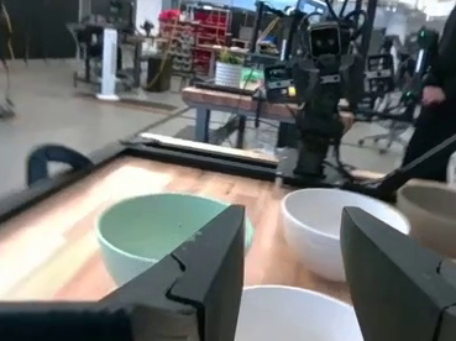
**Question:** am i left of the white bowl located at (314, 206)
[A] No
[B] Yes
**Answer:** B

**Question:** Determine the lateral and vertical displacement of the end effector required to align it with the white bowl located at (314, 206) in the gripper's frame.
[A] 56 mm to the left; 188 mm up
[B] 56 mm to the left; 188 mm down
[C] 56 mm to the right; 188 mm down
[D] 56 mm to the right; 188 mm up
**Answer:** C

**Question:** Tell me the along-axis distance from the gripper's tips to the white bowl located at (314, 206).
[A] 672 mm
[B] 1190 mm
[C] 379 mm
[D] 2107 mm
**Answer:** C

